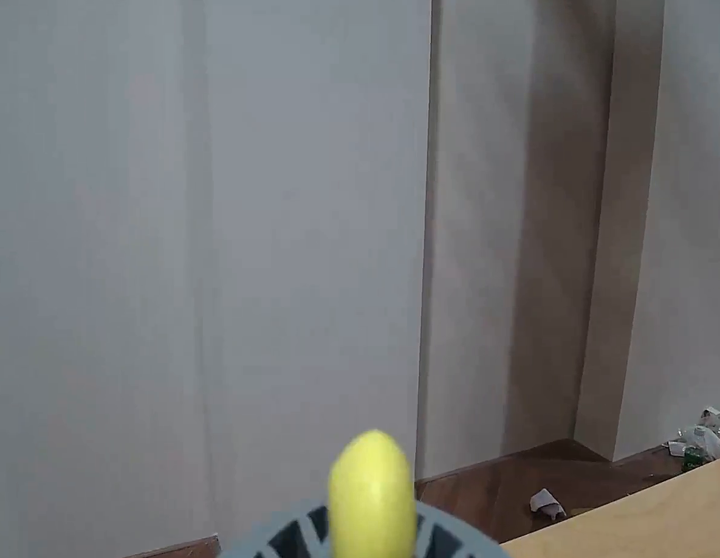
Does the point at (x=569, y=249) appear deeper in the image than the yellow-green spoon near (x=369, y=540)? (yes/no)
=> Yes
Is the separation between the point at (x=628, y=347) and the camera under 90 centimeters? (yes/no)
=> No
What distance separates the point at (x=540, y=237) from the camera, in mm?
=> 1823 millimeters
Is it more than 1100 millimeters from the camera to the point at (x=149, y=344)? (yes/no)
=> Yes
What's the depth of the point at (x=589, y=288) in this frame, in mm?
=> 1961 millimeters
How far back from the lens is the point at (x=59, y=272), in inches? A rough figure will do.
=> 48 inches
